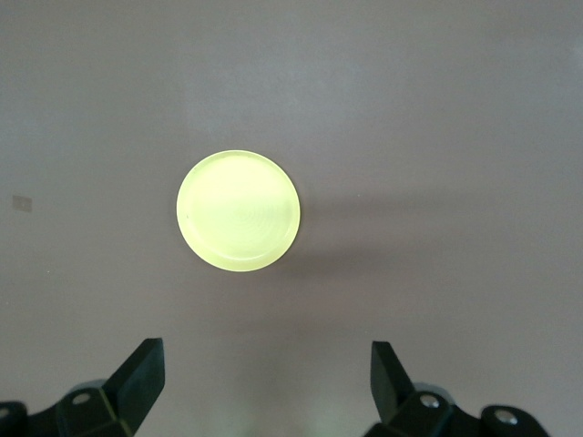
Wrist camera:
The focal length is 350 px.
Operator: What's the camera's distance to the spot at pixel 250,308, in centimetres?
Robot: 57.7 cm
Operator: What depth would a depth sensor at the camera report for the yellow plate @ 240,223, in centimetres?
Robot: 54.3 cm
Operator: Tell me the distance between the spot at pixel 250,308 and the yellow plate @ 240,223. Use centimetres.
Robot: 14.3 cm
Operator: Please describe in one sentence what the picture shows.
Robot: The picture shows a round, pale yellow-green plate on a plain grey surface, with two dark gripper fingers visible at the lower edge.
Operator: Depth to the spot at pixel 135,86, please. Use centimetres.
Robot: 51.1 cm
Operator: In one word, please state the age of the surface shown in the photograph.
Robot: Unknown
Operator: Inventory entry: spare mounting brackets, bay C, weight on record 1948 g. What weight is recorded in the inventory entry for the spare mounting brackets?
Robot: The recorded weight is 1948 g.
